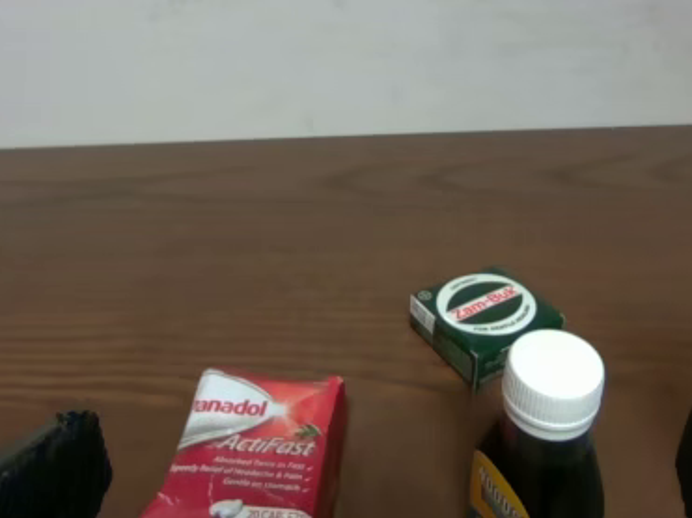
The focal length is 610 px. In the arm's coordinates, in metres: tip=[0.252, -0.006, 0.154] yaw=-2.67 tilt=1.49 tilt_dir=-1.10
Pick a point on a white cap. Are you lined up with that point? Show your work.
White cap: pixel (553, 382)
Going straight down, the gripper lands: below the picture
Offset right in the picture ≈ 0.052 m
Offset up in the picture ≈ 0.067 m
Picture right, in the arm's axes = (cos(yaw), sin(yaw)) = (cos(-2.67), sin(-2.67)) = (-0.891, -0.454)
Picture up, in the arm's axes = (-sin(yaw), cos(yaw)) = (0.454, -0.891)
Move = offset right · picture right + offset up · picture up = 0.052 · (-0.891, -0.454) + 0.067 · (0.454, -0.891) = (-0.016, -0.083) m
New position = tip + move = (0.252, -0.006) + (-0.016, -0.083) = (0.236, -0.089) m
Length of the move = √((-0.016)² + (-0.083)²) = 0.085 m
Lined up (within 0.02 m)? 0.085 ≥ 0.02, so no
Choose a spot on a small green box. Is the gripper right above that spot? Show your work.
Small green box: pixel (478, 310)
Going straight down, the gripper lands: below the picture
Offset right in the picture ≈ 0.054 m
Offset up in the picture ≈ 0.206 m
Picture right, in the arm's axes = (cos(yaw), sin(yaw)) = (cos(-2.67), sin(-2.67)) = (-0.891, -0.454)
Picture up, in the arm's axes = (-sin(yaw), cos(yaw)) = (0.454, -0.891)
Move = offset right · picture right + offset up · picture up = 0.054 · (-0.891, -0.454) + 0.206 · (0.454, -0.891) = (0.045, -0.208) m
New position = tip + move = (0.252, -0.006) + (0.045, -0.208) = (0.297, -0.214) m
Length of the move = √(0.045² + (-0.208)²) = 0.213 m
Lined up (within 0.02 m)? 0.213 ≥ 0.02, so no
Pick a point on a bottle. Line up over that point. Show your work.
Bottle: pixel (536, 496)
Going straight down, the gripper lands: below the picture
Offset right in the picture ≈ 0.051 m
Offset up in the picture ≈ 0.059 m
Picture right, in the arm's axes = (cos(yaw), sin(yaw)) = (cos(-2.67), sin(-2.67)) = (-0.891, -0.454)
Picture up, in the arm's axes = (-sin(yaw), cos(yaw)) = (0.454, -0.891)
Move = offset right · picture right + offset up · picture up = 0.051 · (-0.891, -0.454) + 0.059 · (0.454, -0.891) = (-0.019, -0.076) m
New position = tip + move = (0.252, -0.006) + (-0.019, -0.076) = (0.233, -0.082) m
Length of the move = √((-0.019)² + (-0.076)²) = 0.078 m
Lined up before the move (within 0.02 m)? 0.078 ≥ 0.02, so no
